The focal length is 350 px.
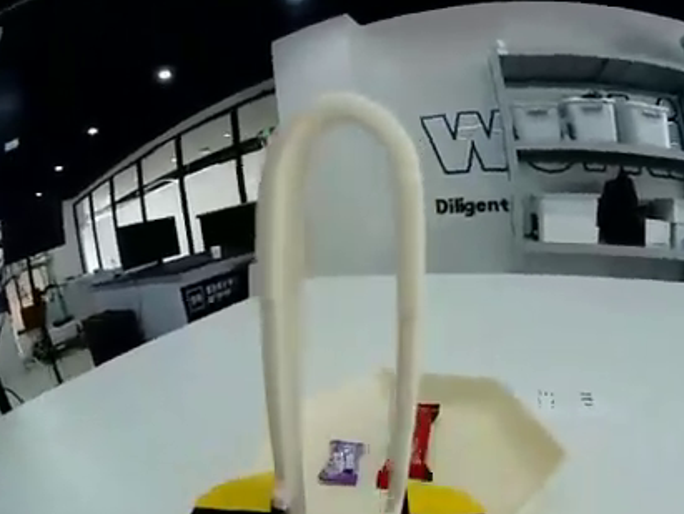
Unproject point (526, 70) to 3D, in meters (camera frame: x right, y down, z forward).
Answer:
(1.116, -1.204, 1.728)

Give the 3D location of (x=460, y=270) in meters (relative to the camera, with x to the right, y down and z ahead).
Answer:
(0.843, 0.077, 2.412)

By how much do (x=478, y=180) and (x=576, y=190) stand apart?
27.56 inches

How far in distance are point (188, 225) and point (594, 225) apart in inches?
159.31

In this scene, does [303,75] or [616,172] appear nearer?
[616,172]

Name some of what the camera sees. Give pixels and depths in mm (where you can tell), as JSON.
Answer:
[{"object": "red packet", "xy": [418, 441]}, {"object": "tray", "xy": [498, 434], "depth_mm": 218}, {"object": "small purple packet", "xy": [342, 461], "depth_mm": 209}]

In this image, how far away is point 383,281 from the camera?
871mm

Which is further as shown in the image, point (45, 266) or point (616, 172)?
point (45, 266)

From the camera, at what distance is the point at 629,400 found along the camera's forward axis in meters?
0.23

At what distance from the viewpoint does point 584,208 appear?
1.62 m

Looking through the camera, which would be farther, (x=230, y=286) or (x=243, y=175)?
(x=243, y=175)

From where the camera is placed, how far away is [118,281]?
2154mm

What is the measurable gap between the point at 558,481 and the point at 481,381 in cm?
10.9

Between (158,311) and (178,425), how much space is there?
1.98 metres

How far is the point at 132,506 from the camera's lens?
176mm

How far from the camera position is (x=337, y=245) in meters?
2.62

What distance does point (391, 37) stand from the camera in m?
2.32

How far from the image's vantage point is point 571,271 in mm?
1948
